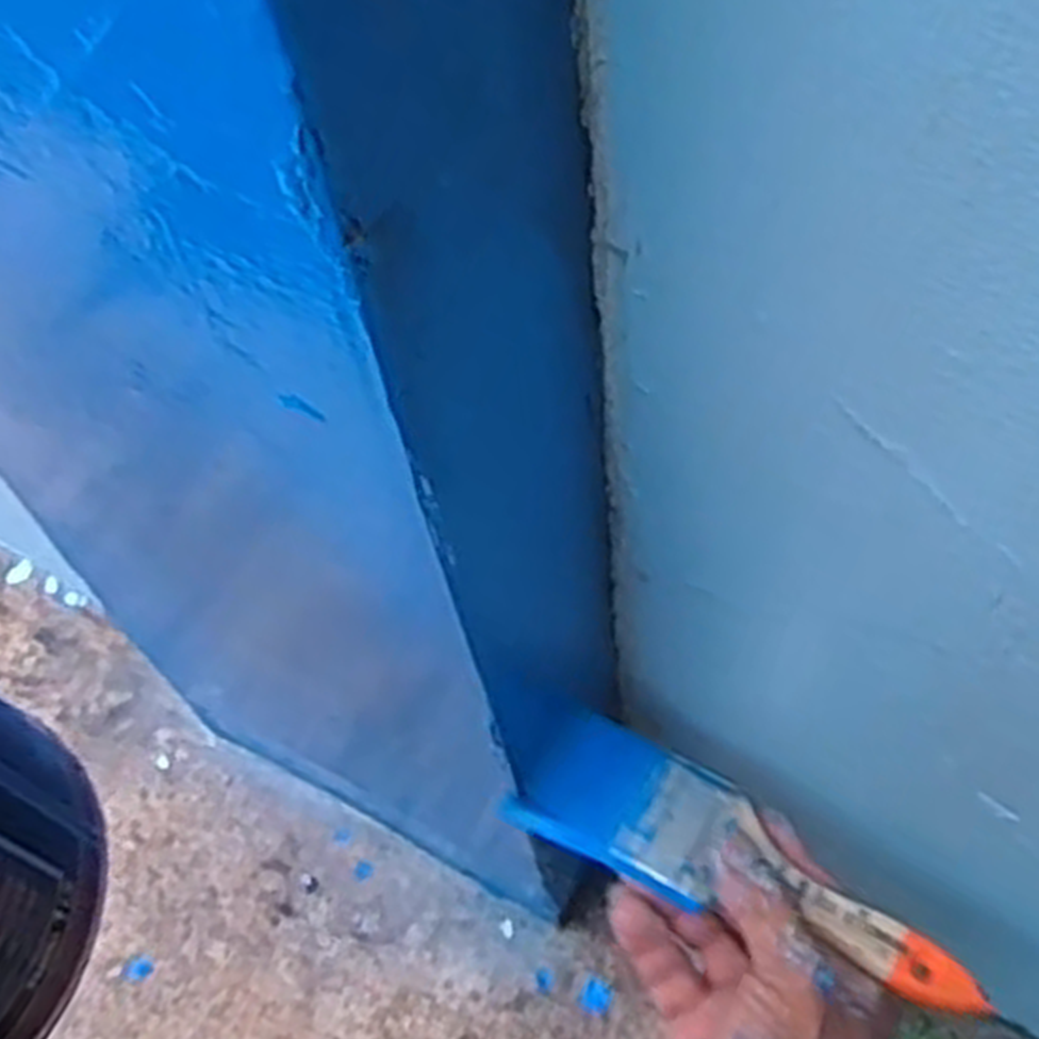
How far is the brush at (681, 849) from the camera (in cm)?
48.1
